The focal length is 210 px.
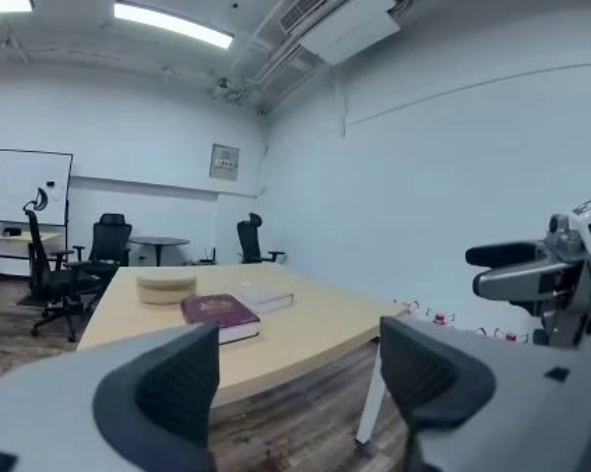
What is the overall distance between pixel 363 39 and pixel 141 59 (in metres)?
2.787

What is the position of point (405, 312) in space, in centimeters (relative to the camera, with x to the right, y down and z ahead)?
(41.4, 29.4, 72.3)

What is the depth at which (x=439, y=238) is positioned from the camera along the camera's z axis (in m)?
1.340

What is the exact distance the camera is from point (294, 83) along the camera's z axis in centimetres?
263.9

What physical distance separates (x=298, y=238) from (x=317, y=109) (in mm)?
1662

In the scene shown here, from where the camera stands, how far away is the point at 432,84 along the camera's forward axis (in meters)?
1.260

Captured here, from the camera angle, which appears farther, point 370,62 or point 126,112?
point 126,112

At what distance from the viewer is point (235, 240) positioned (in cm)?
333.9

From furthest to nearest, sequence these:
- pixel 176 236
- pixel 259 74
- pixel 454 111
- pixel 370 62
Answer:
pixel 176 236 → pixel 259 74 → pixel 370 62 → pixel 454 111

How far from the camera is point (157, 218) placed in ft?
8.767

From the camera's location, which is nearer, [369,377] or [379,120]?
[369,377]

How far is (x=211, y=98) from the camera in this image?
2.785 m

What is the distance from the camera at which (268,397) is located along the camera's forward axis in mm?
1091

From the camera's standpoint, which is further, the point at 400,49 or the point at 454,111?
the point at 400,49

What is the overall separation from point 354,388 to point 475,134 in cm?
189.5

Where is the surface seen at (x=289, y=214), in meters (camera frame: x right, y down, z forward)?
(-0.075, -0.288, 2.777)

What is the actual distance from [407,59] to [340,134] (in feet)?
3.332

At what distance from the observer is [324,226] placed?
2278mm

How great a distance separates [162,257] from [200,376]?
3.284m

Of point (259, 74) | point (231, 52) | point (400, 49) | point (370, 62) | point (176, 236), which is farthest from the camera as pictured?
point (176, 236)

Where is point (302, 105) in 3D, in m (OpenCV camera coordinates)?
(0.095, -1.824, 2.597)

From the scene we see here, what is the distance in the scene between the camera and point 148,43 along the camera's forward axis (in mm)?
1679

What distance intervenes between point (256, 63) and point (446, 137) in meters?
2.566
